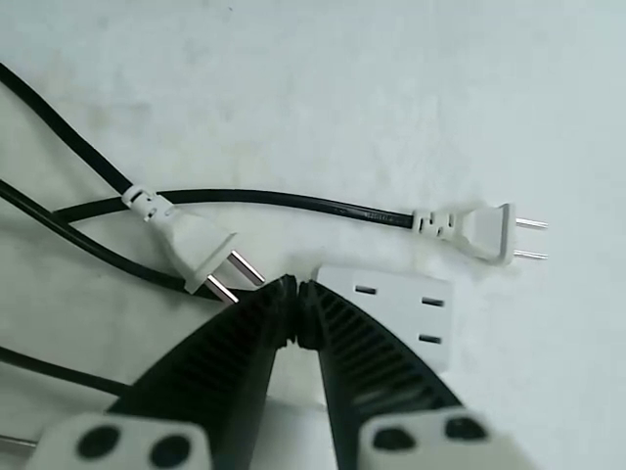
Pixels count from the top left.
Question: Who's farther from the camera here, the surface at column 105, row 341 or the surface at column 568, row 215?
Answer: surface at column 568, row 215

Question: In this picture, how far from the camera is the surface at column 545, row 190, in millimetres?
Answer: 194

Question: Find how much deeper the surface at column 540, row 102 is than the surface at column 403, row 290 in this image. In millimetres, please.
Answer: 56

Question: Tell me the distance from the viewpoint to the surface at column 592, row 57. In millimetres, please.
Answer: 218

